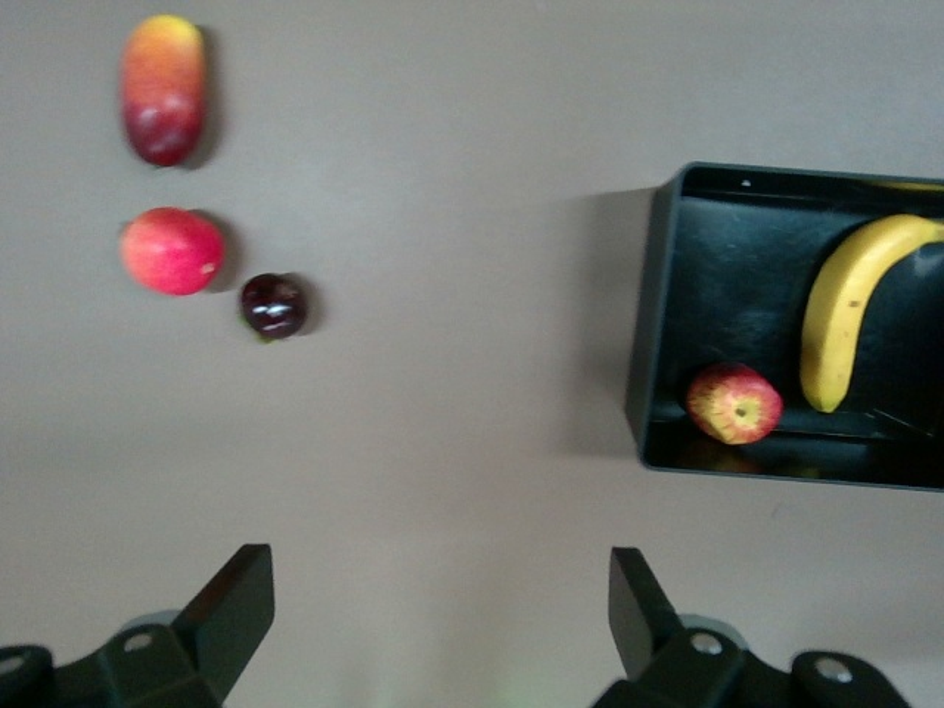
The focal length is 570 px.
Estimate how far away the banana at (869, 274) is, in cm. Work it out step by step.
Real size: about 16.6 cm
Opposite edges: (801, 382), (908, 214)
Size in the image = sqrt((908 - 801)^2 + (382 - 214)^2) = 199 px
Distance = focal length * real size / size in the image = 570 * 16.6 / 199 = 47.5 cm
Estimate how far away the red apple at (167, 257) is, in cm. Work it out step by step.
Real size: about 7.3 cm
Opposite edges: (152, 288), (190, 212)
Size in the image = sqrt((190 - 152)^2 + (288 - 212)^2) = 85 px
Distance = focal length * real size / size in the image = 570 * 7.3 / 85 = 49.0 cm
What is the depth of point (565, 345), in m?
0.552
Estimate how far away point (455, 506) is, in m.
0.596
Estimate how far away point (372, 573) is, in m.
0.619
